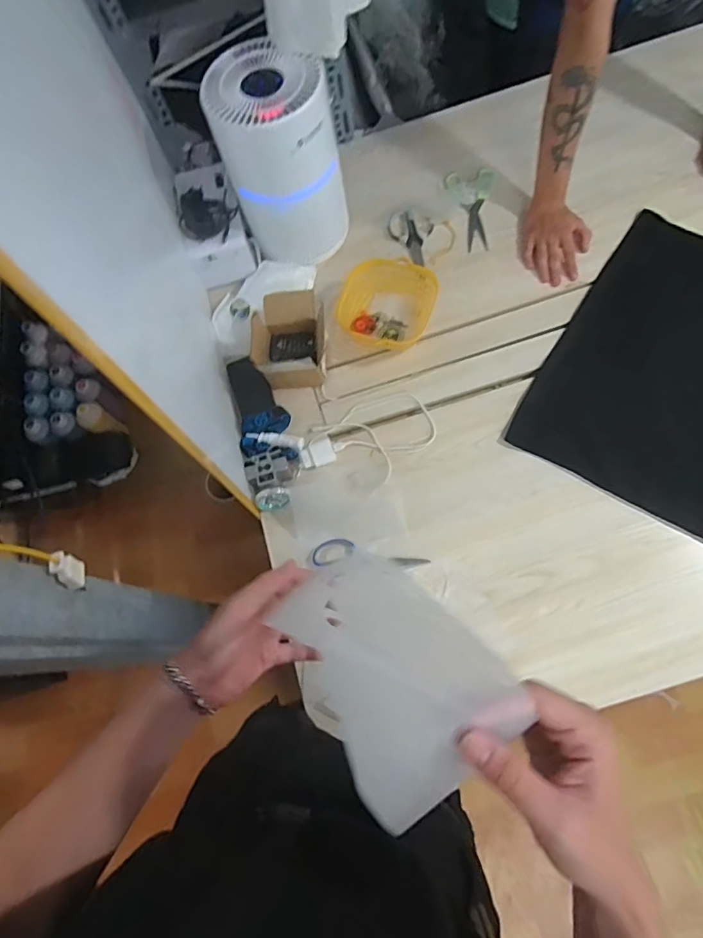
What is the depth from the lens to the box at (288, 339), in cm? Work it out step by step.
Edge pixels: (287, 291), (287, 389)
True size across the view ≈ 17.3 cm
Size in pixels = 389 − 291 = 98 px
Focal length ≈ 510 px
Depth = focal length × true size / size in pixels = 510 × 17.3 / 98 = 90.0 cm
